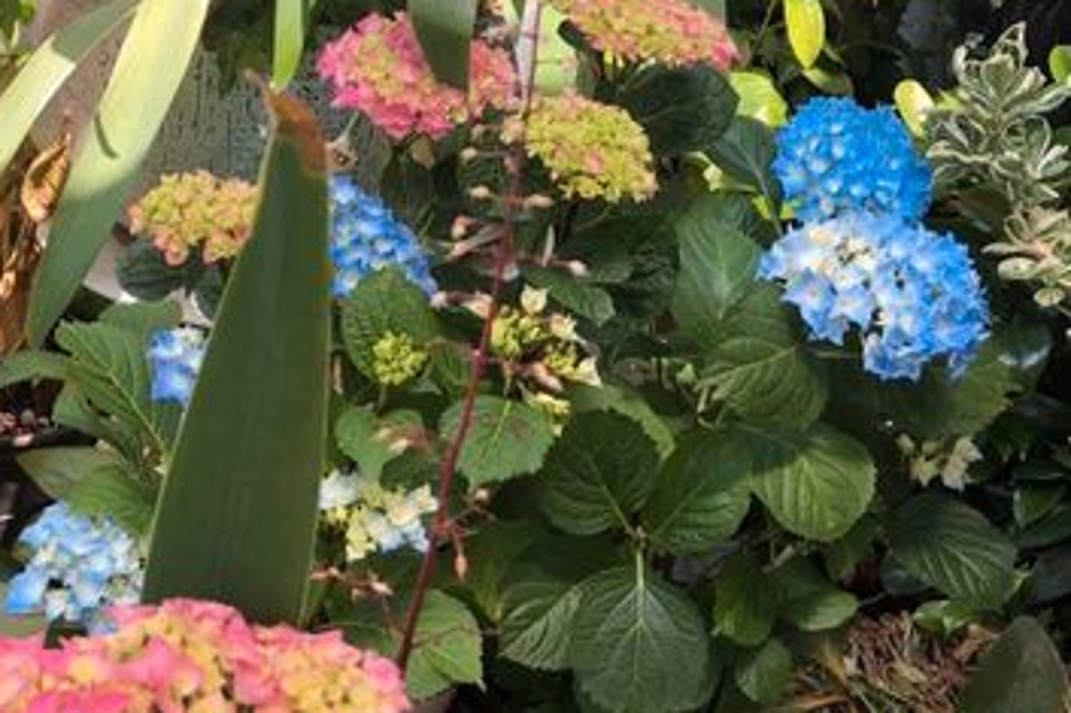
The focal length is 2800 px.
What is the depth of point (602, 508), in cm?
147.0
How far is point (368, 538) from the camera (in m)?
1.38
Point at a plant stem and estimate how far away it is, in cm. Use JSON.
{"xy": [480, 350], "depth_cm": 110.2}
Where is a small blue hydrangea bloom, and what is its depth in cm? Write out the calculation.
Pixel: (884, 289)
Edge pixels: (772, 247), (987, 332)
Apparent span = sqrt((987 - 772)^2 + (332 - 247)^2) = 231 px
True span: about 11.7 cm
Depth = focal length * true span / apparent span = 2800 * 11.7 / 231 = 141.8 cm
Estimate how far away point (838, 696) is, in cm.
160.1
